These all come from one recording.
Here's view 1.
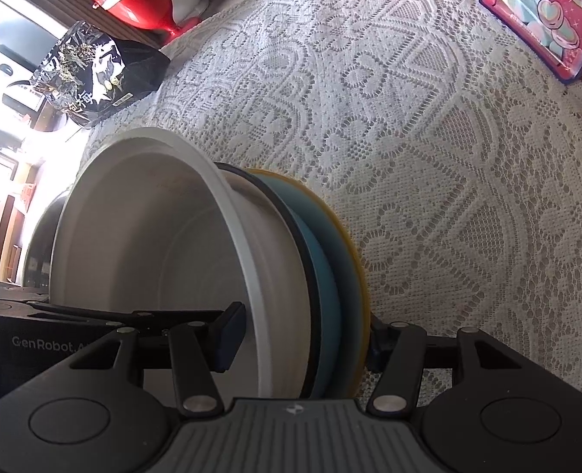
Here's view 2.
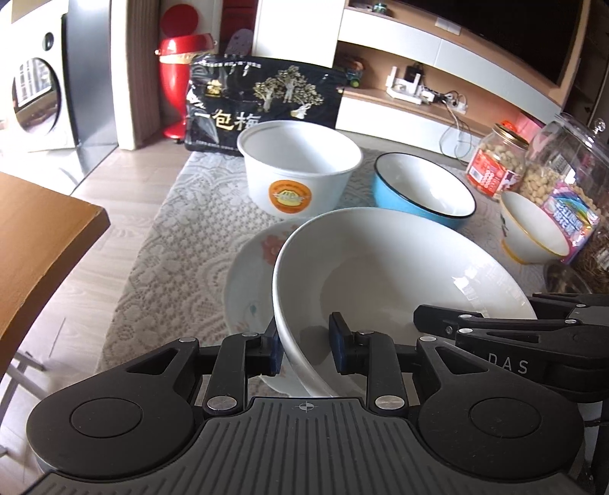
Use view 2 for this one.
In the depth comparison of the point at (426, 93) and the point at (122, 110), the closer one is the point at (122, 110).
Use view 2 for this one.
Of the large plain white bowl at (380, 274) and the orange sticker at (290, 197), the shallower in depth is the large plain white bowl.
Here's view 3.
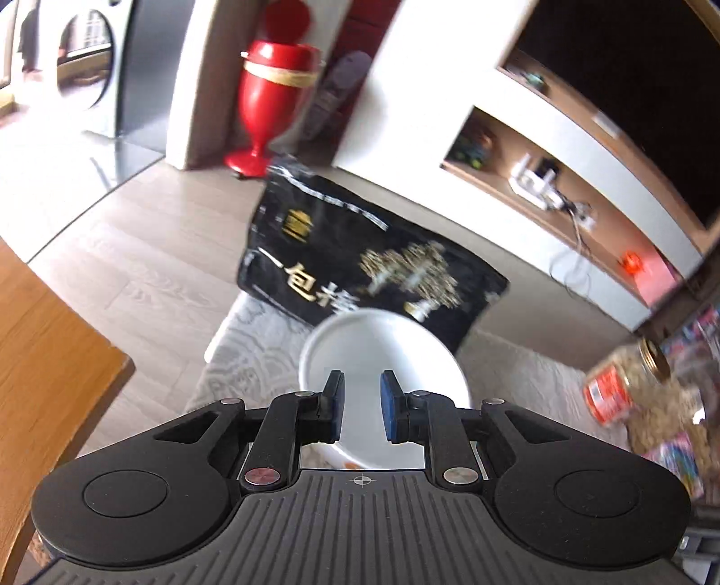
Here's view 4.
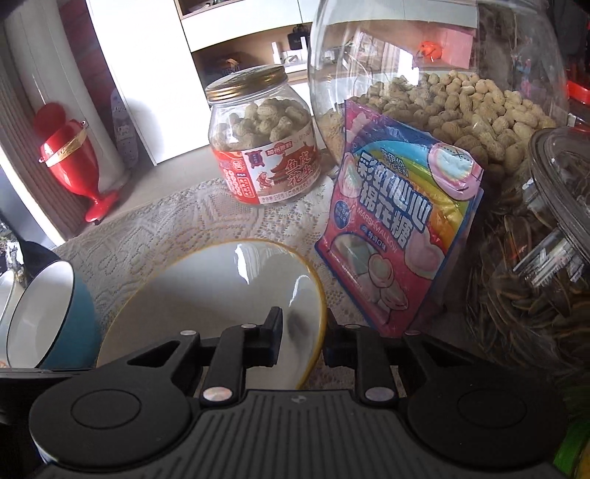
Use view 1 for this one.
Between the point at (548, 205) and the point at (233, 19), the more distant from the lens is the point at (233, 19).
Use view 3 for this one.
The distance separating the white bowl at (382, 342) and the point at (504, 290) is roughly one hundred nineteen millimetres.
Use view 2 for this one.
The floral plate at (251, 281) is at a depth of two hundred thirty-five millimetres.
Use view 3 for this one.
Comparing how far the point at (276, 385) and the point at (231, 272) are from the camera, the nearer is the point at (276, 385).
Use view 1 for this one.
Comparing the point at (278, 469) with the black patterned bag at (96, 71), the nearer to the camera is the point at (278, 469).
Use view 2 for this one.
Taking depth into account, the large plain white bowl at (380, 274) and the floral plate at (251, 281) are one hundred eight millimetres apart.
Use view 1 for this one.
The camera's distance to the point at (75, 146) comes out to one thousand seven hundred thirty-three millimetres.
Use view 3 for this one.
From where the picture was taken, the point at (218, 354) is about three hundred two millimetres away.
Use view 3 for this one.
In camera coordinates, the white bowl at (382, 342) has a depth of two hundred ninety-eight millimetres.
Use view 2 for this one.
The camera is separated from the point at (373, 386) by sixty-seven millimetres.
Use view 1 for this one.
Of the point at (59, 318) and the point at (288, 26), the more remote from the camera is the point at (288, 26).
